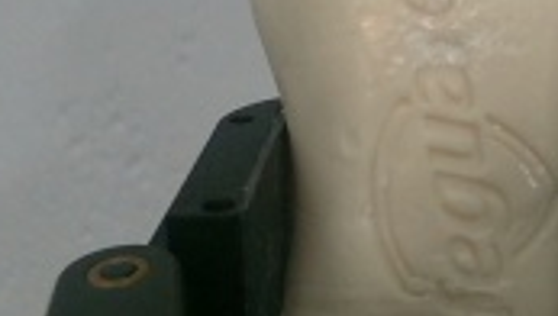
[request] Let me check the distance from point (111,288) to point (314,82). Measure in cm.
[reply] 3.6 centimeters
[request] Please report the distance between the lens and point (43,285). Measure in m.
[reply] 0.148 meters
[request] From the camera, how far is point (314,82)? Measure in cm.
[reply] 9.3 centimeters
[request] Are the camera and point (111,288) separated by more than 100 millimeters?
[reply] No
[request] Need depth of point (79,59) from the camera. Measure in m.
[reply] 0.152 meters
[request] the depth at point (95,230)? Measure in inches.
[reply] 5.8 inches
